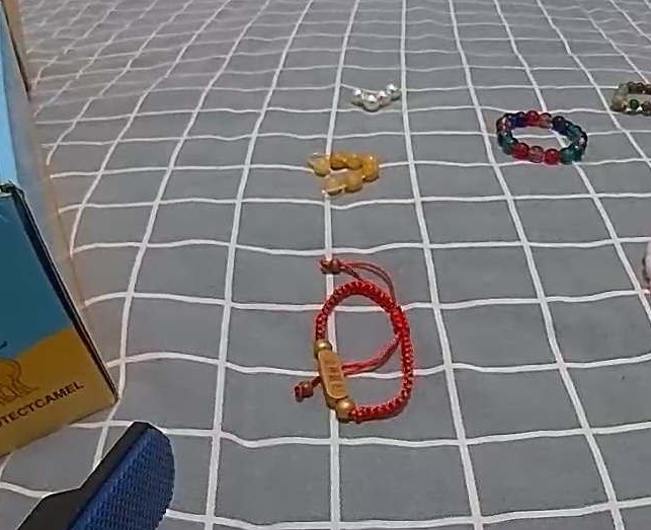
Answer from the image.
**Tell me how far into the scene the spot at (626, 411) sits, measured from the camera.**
8.8 in

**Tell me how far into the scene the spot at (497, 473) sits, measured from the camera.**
8.3 in

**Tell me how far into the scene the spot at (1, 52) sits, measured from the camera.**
10.1 in

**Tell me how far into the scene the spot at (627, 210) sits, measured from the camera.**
12.2 in

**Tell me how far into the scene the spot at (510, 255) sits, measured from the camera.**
11.6 in

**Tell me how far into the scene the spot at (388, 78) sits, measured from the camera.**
18.0 in

